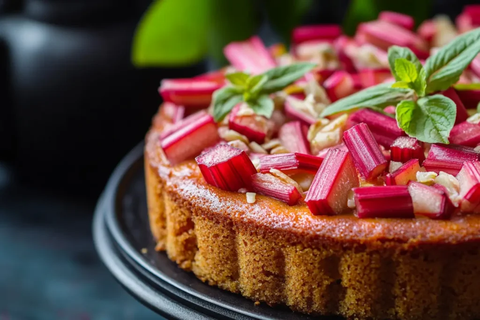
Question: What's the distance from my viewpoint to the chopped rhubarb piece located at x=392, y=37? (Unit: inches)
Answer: Approx. 14.8 inches

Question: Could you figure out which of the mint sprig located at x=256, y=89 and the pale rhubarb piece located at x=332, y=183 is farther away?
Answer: The mint sprig

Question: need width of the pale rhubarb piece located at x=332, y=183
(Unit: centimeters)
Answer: Approx. 1.2 centimeters

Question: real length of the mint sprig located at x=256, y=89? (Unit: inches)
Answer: Approx. 1.7 inches

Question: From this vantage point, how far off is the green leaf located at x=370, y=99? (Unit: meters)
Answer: Approx. 0.309 meters

